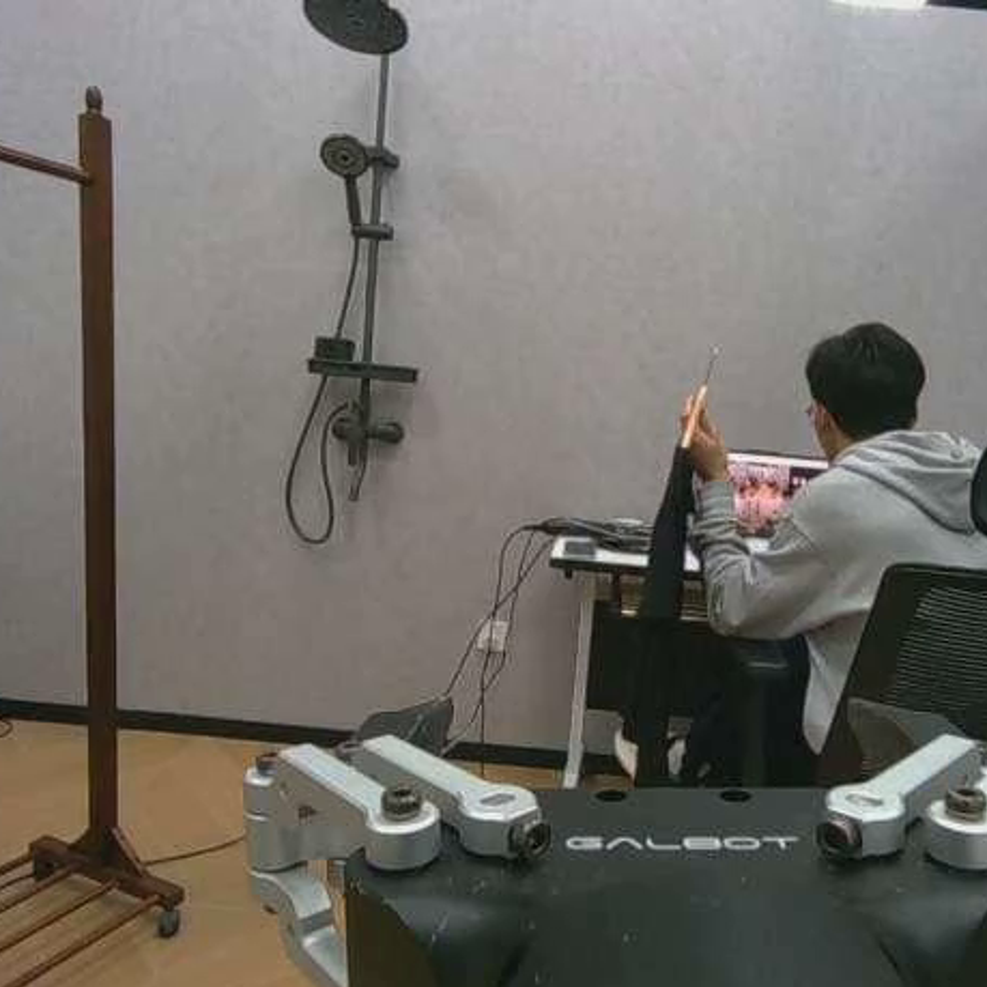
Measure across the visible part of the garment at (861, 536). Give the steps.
True size ≈ 48.4 cm
Endpoints: (738, 636), (972, 447)
Apparent size = √((972 − 738)² + (636 − 447)²) = 301 px
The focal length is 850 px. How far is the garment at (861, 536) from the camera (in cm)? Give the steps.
Distance = focal length × true size ÷ apparent size = 850 × 48.4 ÷ 301 = 136.7 cm
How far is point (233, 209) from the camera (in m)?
2.293
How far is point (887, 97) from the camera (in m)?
2.242
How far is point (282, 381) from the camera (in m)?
2.362
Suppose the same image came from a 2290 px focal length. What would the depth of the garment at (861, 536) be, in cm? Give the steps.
Distance = focal length × true size ÷ apparent size = 2290 × 48.4 ÷ 301 = 368.2 cm
